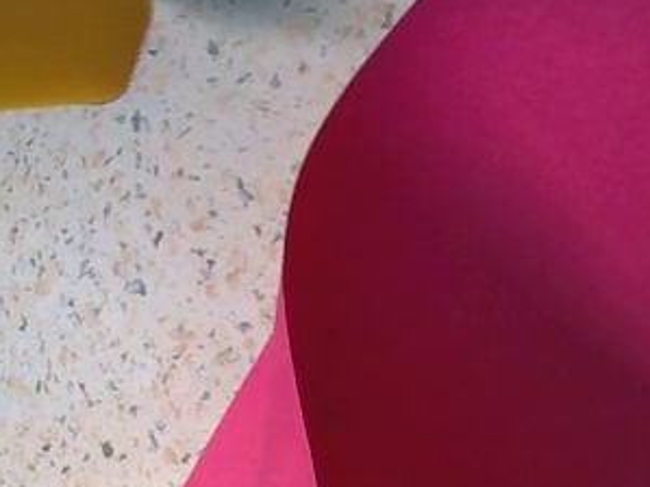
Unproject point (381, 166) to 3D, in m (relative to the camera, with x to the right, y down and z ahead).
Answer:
(0.010, -0.013, 0.151)

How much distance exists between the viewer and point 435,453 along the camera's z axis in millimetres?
136

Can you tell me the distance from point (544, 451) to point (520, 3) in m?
0.070

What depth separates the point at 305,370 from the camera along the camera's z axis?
0.155 m

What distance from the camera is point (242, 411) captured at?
0.163 meters

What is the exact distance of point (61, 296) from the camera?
0.674 feet

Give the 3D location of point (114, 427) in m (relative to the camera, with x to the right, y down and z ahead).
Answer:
(-0.047, 0.041, 0.186)

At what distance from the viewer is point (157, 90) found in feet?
0.637

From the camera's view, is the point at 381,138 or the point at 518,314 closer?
the point at 518,314

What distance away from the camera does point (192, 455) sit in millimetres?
170

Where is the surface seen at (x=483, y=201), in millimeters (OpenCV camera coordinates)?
(25, -7, 137)

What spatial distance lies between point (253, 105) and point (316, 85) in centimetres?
1.6

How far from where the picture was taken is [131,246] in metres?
0.192

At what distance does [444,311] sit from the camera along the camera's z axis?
0.139 metres

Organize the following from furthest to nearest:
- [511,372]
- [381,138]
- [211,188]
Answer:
1. [211,188]
2. [381,138]
3. [511,372]

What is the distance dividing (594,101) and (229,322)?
81mm

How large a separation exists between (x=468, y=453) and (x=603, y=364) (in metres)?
0.026

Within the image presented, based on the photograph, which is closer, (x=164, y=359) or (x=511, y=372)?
(x=511, y=372)

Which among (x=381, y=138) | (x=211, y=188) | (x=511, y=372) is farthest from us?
(x=211, y=188)

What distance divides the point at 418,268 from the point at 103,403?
0.284ft

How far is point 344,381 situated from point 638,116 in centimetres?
6.5

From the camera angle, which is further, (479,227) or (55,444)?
(55,444)

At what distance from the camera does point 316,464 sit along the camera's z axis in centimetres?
15.1
